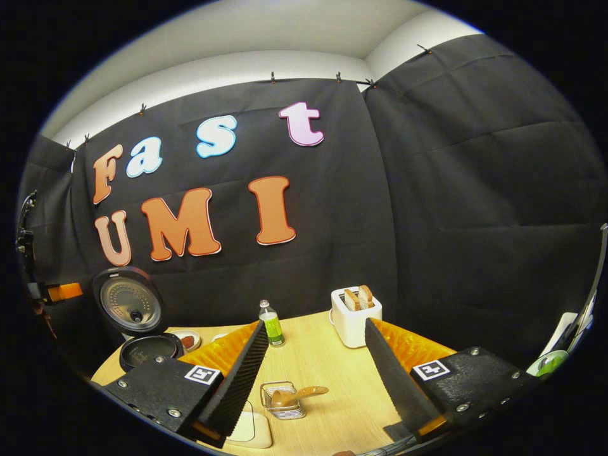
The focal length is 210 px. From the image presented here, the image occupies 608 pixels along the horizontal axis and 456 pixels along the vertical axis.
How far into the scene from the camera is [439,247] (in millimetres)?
666

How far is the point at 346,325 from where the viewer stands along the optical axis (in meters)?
0.496

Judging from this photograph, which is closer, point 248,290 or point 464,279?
point 464,279

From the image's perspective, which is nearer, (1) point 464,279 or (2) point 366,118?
(1) point 464,279

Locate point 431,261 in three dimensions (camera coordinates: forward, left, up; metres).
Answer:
(0.701, -0.526, -0.157)

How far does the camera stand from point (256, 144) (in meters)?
0.792

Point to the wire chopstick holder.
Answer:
[283, 405]

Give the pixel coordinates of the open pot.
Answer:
(149, 350)

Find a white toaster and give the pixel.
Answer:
(354, 308)

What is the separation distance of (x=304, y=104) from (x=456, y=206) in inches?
33.73

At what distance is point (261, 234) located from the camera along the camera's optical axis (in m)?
0.812

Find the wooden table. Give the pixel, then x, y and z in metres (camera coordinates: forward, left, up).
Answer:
(323,361), at (0.465, -0.051, -0.441)

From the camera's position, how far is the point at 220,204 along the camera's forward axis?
77.4cm

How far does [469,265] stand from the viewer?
0.532 meters

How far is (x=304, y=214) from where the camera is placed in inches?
33.14

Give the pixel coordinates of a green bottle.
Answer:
[271, 323]

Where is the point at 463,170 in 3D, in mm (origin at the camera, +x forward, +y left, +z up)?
(526, -571, 243)

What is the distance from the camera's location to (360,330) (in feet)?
1.579

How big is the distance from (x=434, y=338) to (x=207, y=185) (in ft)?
4.137

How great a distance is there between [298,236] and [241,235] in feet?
0.778

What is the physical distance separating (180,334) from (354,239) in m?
0.943

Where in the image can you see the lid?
[128,304]

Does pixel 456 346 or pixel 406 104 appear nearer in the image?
pixel 456 346
